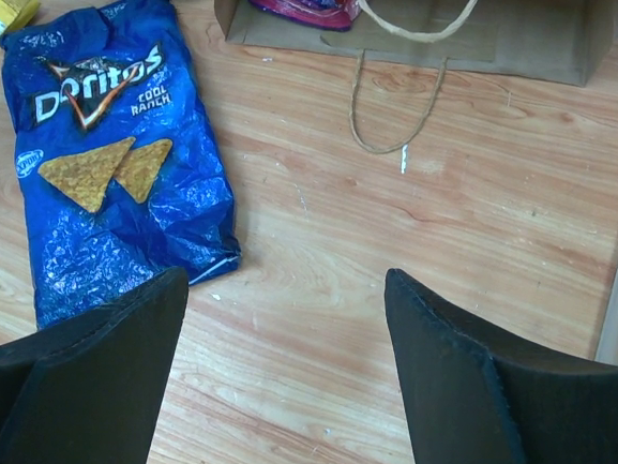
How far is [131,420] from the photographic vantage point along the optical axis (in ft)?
0.333

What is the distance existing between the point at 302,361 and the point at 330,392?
2.9 centimetres

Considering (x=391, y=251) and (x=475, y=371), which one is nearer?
(x=475, y=371)

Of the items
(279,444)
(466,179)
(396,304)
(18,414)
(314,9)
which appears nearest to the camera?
(18,414)

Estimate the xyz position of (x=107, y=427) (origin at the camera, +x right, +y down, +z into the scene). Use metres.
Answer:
(-0.044, 0.042, 0.090)

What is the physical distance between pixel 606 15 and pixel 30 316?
516 millimetres

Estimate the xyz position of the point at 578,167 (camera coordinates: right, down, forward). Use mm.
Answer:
(212, -51, 327)

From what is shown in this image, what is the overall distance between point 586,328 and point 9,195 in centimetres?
48.2

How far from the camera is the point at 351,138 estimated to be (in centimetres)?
35.1

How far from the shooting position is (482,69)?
1.165 feet

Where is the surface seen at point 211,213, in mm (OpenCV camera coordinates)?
(-75, -14, 319)

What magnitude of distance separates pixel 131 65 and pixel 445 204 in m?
0.296

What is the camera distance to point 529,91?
0.347 metres

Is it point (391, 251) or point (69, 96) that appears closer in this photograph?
point (391, 251)

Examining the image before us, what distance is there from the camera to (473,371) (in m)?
0.075

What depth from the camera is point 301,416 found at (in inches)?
11.72

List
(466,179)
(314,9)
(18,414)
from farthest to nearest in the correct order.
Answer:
(314,9)
(466,179)
(18,414)

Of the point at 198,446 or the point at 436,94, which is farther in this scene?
the point at 436,94

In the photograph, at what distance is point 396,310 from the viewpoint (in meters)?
0.135

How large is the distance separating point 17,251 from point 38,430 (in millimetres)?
353

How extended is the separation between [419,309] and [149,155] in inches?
11.09

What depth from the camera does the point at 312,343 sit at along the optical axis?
31.0 centimetres

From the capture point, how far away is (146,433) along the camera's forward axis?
0.111m
